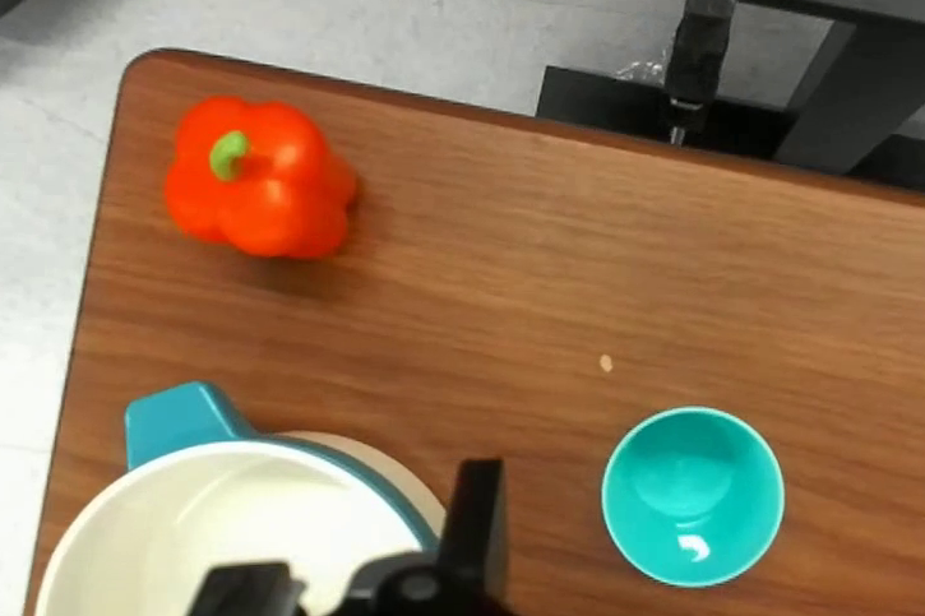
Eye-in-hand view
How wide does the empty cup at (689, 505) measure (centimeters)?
Roughly 5.8 centimeters
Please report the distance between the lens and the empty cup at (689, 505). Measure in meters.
Roughly 0.320 meters
